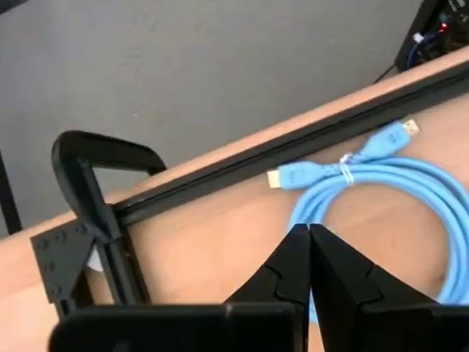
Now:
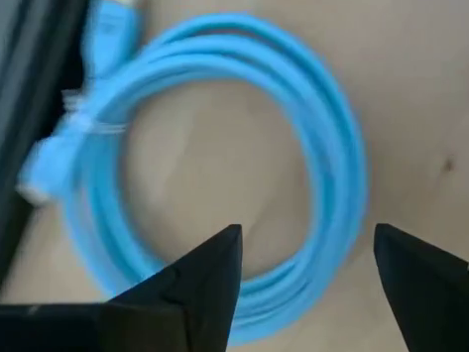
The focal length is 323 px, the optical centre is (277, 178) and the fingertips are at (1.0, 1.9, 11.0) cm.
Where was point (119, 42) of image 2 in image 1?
[393, 150]
